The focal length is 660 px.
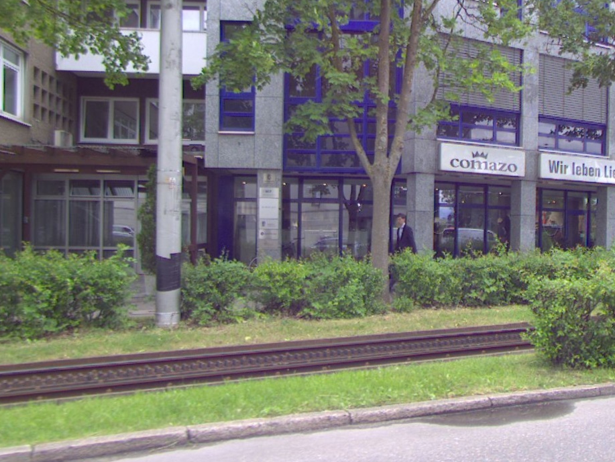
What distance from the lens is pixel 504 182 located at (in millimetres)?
22282

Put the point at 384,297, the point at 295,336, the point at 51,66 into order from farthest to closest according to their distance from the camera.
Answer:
1. the point at 51,66
2. the point at 384,297
3. the point at 295,336

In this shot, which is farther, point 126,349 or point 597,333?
point 126,349

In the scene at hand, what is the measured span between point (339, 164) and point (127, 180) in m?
9.88

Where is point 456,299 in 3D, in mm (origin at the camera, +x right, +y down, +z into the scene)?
(2827, 1236, 12264)

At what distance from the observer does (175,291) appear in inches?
405

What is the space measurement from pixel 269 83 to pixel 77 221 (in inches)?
425

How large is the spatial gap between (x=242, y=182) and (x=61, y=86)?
752 cm

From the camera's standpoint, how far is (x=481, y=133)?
18.6 metres

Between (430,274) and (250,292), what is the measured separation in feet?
11.4

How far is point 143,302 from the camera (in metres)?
12.6

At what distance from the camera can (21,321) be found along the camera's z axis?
9.21m

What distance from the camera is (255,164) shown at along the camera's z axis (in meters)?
17.4

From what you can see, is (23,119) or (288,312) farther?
(23,119)

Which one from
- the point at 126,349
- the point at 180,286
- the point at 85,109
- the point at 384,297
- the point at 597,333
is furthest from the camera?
the point at 85,109

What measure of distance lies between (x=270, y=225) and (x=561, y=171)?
29.6 feet

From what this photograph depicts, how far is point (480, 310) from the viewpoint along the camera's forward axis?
11560 millimetres

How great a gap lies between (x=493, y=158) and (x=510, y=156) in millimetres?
639

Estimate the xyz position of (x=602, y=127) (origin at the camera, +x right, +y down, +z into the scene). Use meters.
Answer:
(9.60, -3.23, 20.64)

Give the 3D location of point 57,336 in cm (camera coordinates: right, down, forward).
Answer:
(-324, 133, 903)

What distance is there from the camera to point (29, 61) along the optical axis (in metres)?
20.6

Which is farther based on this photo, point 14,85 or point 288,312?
point 14,85

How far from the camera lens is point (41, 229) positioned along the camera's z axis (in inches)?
847
